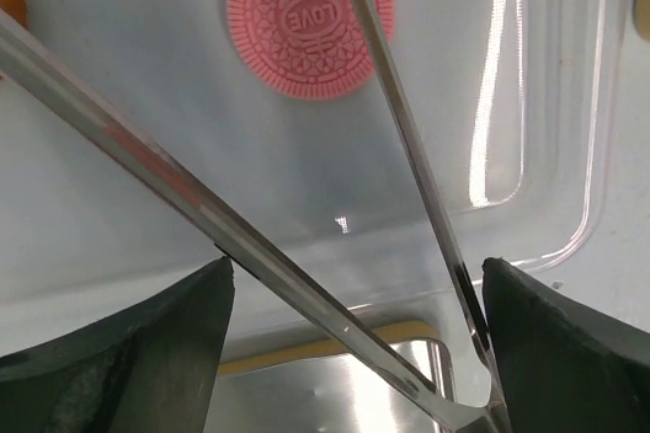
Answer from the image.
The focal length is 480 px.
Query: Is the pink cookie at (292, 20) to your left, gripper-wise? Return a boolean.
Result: true
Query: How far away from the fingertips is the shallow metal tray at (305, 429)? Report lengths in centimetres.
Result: Something like 9.5 centimetres.
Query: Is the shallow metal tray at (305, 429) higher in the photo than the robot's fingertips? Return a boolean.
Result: False.
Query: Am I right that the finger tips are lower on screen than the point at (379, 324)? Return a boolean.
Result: False.
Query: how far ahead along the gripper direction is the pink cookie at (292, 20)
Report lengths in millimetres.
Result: Approximately 40 millimetres.
